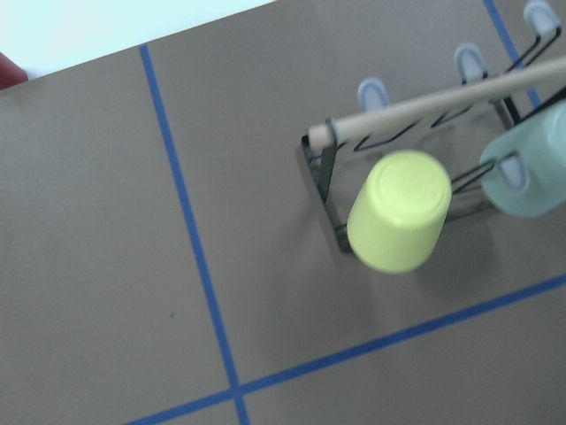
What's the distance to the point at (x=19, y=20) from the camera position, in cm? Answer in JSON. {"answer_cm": 61.8}
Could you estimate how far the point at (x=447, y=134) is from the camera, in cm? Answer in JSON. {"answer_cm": 45.3}
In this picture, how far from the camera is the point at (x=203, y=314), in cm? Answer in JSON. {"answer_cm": 43.1}
